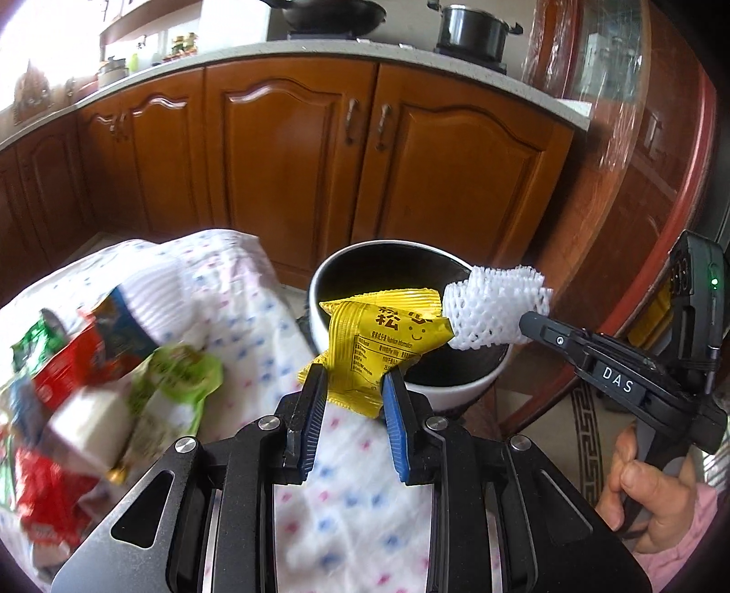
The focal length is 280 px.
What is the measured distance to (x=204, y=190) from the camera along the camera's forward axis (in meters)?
0.70

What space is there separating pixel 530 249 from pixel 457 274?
495mm

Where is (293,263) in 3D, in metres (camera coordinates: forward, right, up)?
(0.805, -0.170, 0.106)

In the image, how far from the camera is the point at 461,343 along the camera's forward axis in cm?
19.2

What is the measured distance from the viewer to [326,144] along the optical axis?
55.0cm

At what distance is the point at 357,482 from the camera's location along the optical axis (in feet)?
0.48

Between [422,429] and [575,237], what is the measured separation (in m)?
0.63

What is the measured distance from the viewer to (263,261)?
332mm

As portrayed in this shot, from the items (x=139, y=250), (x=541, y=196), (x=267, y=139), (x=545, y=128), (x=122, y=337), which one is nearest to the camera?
(x=122, y=337)

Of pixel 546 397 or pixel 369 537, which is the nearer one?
pixel 369 537

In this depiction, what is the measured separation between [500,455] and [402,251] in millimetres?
269

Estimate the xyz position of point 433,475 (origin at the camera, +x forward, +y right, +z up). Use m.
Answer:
(0.063, 0.022, -0.047)

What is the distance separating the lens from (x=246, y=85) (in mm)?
477

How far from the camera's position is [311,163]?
58.7 cm

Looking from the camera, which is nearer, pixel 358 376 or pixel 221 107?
pixel 358 376

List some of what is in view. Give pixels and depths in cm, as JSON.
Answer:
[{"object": "bin", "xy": [461, 391], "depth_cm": 17.7}, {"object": "wooden kitchen cabinets", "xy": [291, 150], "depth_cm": 57.5}, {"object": "yellow snack wrapper", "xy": [383, 338], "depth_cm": 11.4}, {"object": "cloth-covered table", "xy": [357, 479], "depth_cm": 14.9}]

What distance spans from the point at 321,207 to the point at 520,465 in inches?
26.51

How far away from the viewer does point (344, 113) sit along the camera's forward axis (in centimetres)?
49.1
